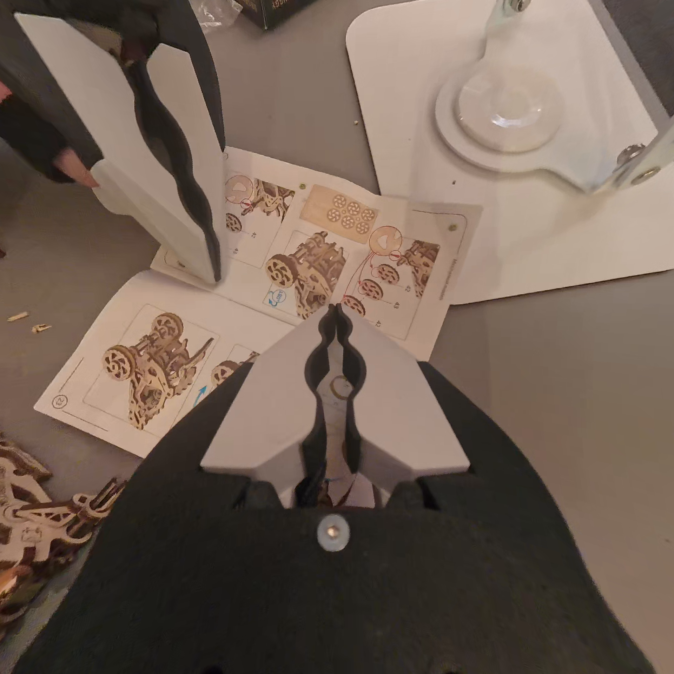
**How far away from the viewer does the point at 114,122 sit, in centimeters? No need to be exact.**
11 centimeters

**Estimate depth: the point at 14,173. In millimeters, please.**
185 millimeters

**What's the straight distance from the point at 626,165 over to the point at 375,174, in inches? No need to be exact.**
5 inches

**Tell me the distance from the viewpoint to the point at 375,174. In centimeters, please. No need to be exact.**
18 centimeters

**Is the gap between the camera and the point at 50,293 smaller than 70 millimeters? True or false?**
false

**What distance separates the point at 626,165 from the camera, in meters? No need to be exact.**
0.14 meters

